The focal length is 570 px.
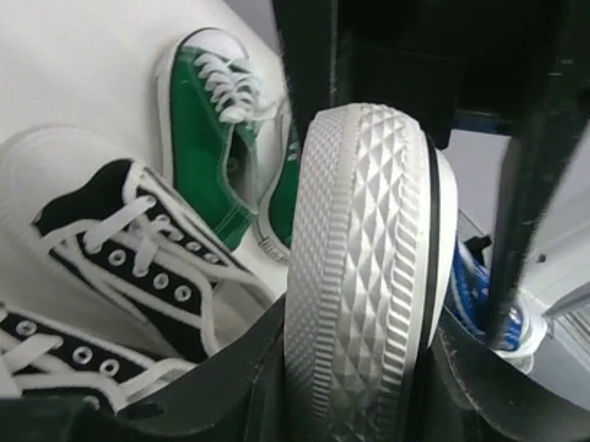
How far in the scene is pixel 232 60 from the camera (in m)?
0.531

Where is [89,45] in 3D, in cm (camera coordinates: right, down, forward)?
(-17.4, -14.9, 50.3)

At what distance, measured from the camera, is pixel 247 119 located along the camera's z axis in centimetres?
46.4

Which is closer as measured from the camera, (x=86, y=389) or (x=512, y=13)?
(x=512, y=13)

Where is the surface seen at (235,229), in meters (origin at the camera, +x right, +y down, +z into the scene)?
(-0.043, 0.007, 0.421)

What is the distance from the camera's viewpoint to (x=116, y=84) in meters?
0.499

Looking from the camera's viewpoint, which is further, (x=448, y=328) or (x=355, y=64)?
(x=355, y=64)

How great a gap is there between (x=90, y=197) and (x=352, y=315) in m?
0.304

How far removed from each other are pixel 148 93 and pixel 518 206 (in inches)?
16.54

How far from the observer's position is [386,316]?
3.72 inches

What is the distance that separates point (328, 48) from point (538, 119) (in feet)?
0.209

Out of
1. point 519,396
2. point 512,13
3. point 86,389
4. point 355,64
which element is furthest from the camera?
point 86,389

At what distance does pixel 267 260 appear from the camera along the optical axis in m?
0.513

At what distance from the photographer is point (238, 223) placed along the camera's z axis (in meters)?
0.418

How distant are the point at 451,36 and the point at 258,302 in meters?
0.242

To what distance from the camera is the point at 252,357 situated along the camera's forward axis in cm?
9.6

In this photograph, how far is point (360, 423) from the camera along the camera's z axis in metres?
0.101

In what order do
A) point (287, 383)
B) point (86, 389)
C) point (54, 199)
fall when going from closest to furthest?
point (287, 383), point (86, 389), point (54, 199)

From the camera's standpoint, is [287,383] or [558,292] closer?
[287,383]

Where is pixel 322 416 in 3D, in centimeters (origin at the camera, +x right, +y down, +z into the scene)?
(0.5, 3.5, 10.1)

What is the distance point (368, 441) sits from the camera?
0.103 metres

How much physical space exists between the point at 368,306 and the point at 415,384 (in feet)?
0.064

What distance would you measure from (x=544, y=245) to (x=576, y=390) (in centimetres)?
54.5
